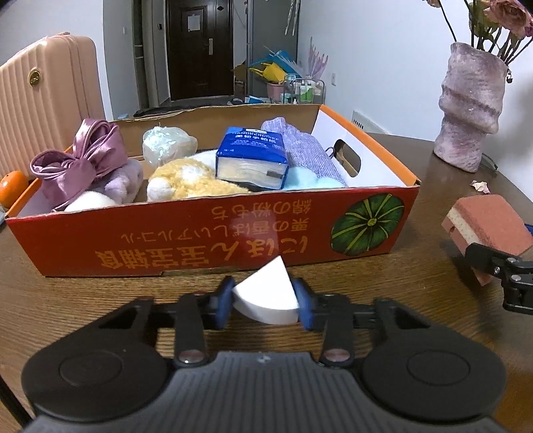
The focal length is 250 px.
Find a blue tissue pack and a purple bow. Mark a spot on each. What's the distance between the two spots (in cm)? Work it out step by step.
Blue tissue pack: at (252, 160), depth ≈ 17.7 cm
Purple bow: at (99, 151), depth ≈ 18.5 cm
Offset in the image plane ≈ 14.4 cm
Depth offset = 18.5 - 17.7 = 0.8 cm
Total distance = sqrt(offset in the image plane^2 + depth offset^2) = sqrt(14.4^2 + 0.8^2) = 14.4 cm
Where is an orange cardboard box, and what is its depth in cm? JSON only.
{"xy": [236, 232], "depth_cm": 15.4}
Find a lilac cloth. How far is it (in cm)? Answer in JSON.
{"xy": [304, 149], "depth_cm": 25.5}
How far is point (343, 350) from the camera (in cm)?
6.2
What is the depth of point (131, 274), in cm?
16.8
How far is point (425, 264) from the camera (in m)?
0.19
